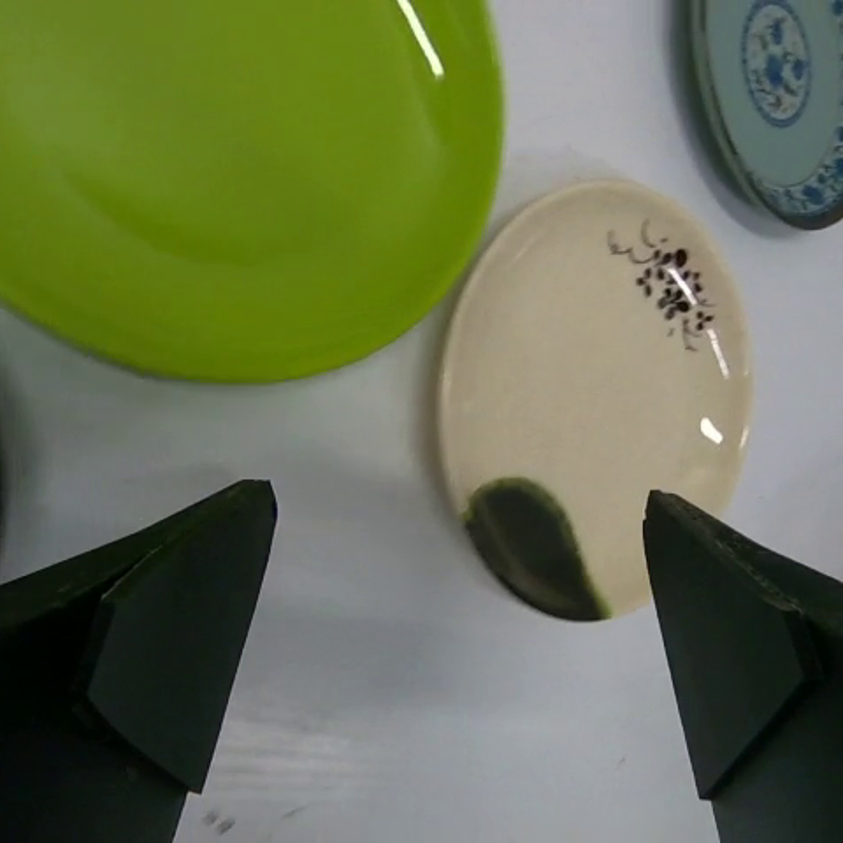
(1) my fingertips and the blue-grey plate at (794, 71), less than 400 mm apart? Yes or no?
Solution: Yes.
